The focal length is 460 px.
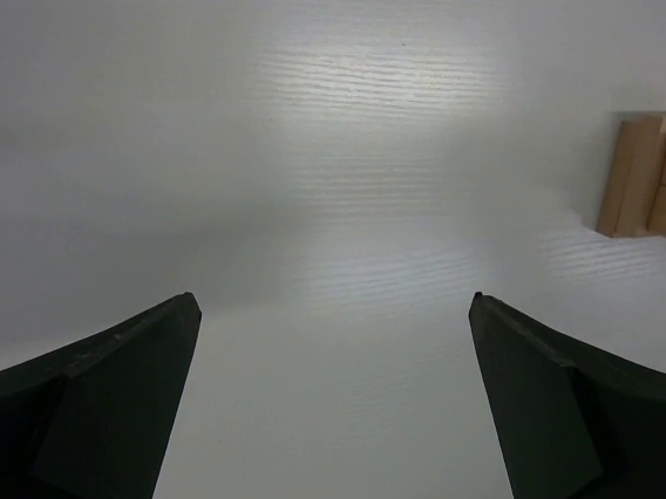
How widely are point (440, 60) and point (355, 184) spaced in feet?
0.256

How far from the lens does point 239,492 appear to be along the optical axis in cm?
29.8

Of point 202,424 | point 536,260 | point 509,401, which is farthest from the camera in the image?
point 536,260

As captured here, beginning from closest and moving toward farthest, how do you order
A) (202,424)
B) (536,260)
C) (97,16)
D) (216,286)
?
(97,16)
(216,286)
(202,424)
(536,260)

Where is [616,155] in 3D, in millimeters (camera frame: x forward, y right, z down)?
(283, 181, -60)

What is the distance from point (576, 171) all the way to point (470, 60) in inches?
4.10

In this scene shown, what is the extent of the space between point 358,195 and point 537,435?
0.171m

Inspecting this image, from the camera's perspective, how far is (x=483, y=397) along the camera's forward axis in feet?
1.079

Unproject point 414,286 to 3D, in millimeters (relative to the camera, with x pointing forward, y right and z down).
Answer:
(280, 50, 23)

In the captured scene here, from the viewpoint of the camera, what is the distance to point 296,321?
266 millimetres

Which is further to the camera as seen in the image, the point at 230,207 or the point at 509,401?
the point at 230,207

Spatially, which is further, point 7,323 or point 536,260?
point 536,260

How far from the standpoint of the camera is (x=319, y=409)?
29.2 centimetres

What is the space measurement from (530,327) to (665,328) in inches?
13.24

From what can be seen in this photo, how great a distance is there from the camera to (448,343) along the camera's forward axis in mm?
302

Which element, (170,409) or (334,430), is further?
(334,430)

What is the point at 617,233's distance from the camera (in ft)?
0.947

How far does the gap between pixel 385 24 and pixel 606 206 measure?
189 mm

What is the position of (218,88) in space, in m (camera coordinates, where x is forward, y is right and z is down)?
(0.214, -0.053, -0.075)

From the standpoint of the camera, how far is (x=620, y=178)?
0.282 metres

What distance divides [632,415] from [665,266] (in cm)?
34.0

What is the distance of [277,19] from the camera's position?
0.689 ft

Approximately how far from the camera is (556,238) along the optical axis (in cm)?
29.6
